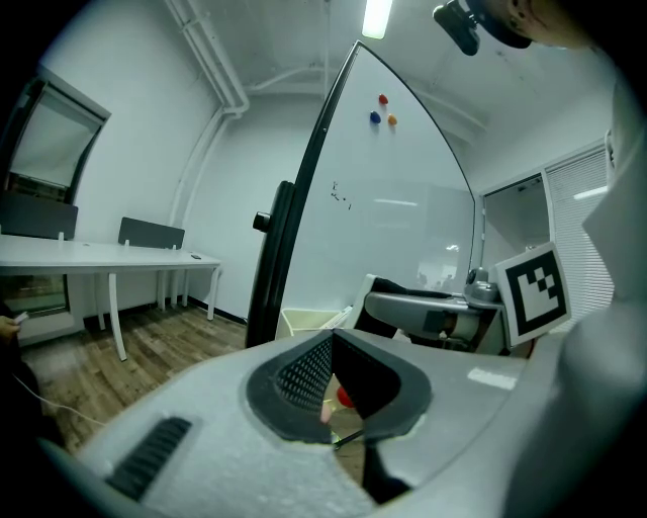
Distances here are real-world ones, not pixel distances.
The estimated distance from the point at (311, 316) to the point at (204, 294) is 88.9 inches.
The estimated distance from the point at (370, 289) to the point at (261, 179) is 80.1 inches.
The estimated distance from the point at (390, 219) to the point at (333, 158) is 6.5 inches.
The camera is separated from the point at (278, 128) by 66.8 inches.
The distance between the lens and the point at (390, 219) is 11.7 inches.
